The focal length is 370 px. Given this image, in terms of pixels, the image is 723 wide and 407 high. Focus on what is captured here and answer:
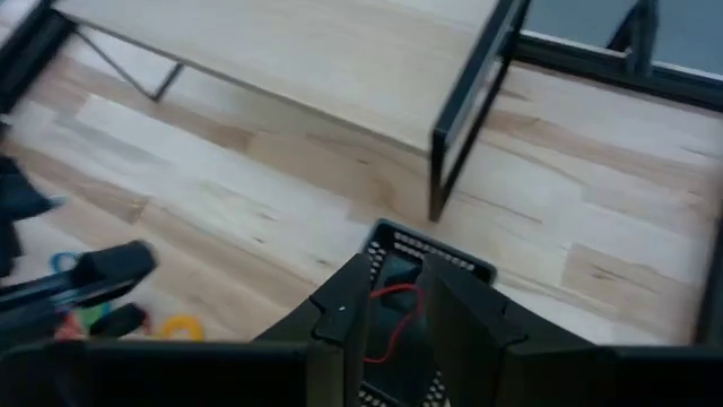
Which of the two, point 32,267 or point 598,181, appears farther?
point 32,267

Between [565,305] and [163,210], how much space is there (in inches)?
17.32

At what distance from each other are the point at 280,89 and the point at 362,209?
161 millimetres

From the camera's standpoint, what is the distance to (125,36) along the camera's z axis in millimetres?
323

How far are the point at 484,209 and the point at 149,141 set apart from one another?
1.364 feet

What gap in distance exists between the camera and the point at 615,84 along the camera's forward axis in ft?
1.278

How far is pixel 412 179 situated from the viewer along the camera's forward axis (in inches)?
15.54

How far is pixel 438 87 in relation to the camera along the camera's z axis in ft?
0.835

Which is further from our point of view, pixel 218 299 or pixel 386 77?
pixel 218 299

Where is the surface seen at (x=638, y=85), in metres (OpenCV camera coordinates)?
(0.288, -0.125, 0.379)

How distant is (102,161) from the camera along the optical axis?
0.469 meters

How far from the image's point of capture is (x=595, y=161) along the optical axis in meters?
0.370

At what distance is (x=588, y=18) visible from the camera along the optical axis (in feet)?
1.465

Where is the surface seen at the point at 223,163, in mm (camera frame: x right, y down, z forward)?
(-167, -50, 439)

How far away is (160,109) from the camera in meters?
0.482

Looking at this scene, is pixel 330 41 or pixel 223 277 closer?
pixel 330 41

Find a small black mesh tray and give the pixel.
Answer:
(427, 245)

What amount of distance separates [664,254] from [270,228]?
384mm
